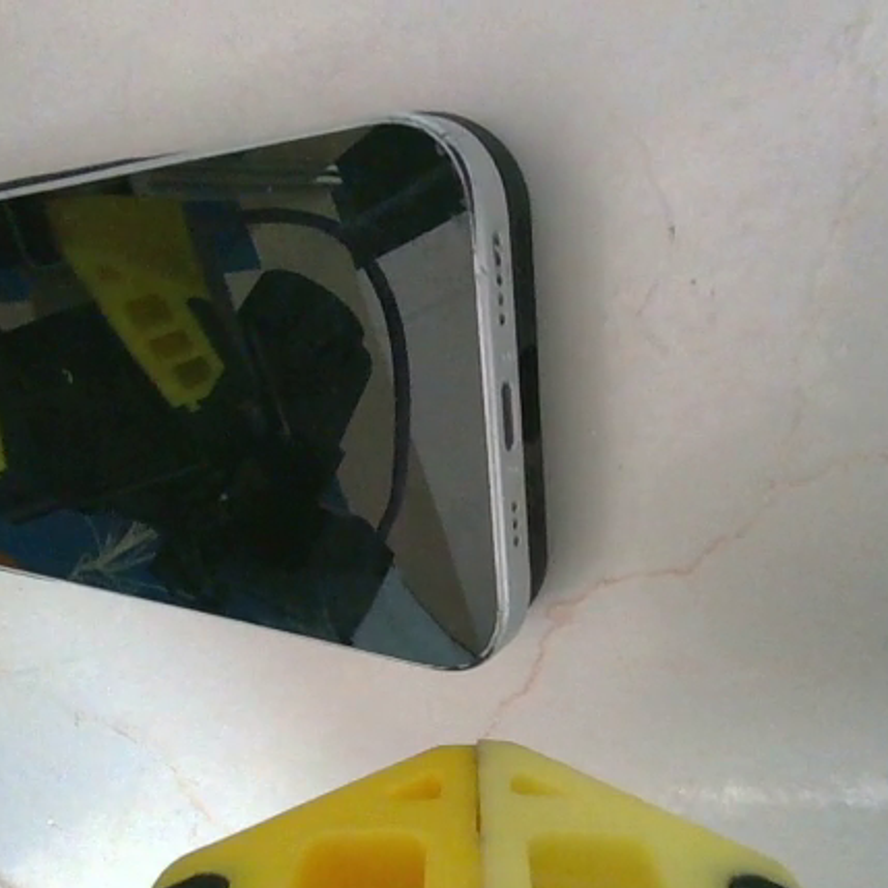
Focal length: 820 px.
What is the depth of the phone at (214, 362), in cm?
12.4
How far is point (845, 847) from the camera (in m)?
0.11
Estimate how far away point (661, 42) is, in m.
0.09
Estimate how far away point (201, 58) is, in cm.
12.6
